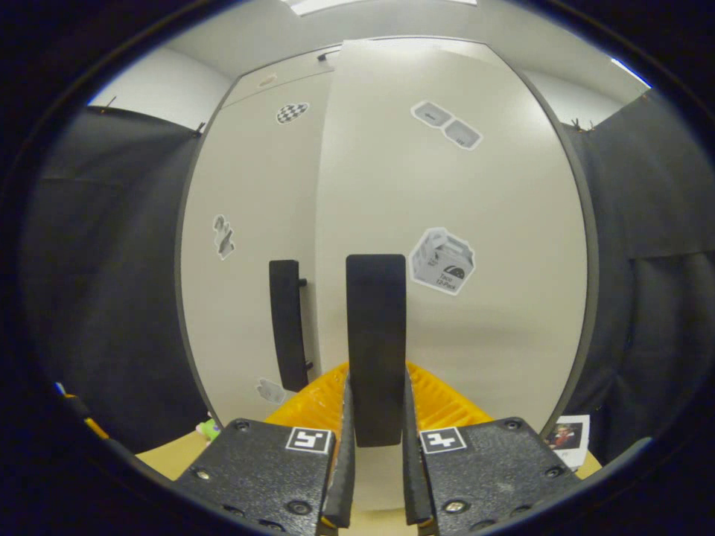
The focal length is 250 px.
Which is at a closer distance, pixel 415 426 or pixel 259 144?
pixel 415 426

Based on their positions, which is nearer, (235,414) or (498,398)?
(498,398)

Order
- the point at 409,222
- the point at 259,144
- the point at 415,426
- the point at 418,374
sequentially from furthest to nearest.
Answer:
the point at 259,144
the point at 409,222
the point at 418,374
the point at 415,426

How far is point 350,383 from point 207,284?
0.824 ft

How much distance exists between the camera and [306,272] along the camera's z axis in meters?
0.232

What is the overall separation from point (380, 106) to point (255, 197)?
179 millimetres

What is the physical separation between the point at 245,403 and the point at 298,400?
26.5 centimetres

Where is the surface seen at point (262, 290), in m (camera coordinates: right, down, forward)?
(-0.105, 0.028, 0.248)

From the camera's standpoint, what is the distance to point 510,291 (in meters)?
0.140

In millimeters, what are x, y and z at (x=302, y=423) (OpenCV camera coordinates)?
(-23, 70, 75)

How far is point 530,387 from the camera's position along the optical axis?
5.24 inches

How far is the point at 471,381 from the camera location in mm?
144

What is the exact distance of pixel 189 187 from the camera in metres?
0.286

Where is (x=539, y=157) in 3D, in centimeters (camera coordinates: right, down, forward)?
(14.7, -10.6, 13.4)

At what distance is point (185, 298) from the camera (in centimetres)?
28.3

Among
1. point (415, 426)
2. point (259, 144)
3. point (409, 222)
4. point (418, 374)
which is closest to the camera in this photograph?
point (415, 426)

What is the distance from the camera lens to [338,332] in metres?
0.161

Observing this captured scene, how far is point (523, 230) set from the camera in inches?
5.43

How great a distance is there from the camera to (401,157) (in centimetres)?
15.5

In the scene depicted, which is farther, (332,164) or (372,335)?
(332,164)

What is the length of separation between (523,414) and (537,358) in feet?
0.223

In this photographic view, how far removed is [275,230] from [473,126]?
0.222 meters

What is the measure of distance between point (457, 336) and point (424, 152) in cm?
15.0
